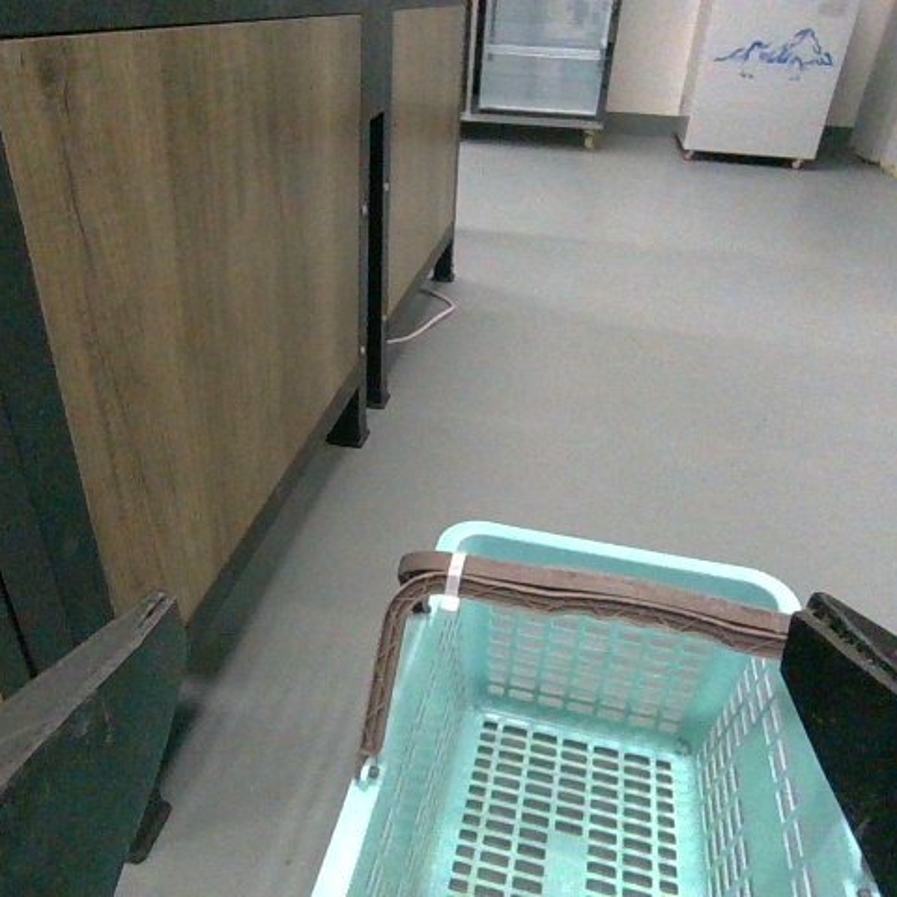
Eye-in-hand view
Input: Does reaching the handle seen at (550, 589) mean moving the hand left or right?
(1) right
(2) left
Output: (1) right
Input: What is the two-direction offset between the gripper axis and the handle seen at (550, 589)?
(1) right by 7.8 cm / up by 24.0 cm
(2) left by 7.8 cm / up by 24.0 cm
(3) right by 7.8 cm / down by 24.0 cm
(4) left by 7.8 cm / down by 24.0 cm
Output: (3) right by 7.8 cm / down by 24.0 cm
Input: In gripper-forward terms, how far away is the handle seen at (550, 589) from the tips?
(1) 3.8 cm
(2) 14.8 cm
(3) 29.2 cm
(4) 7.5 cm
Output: (3) 29.2 cm
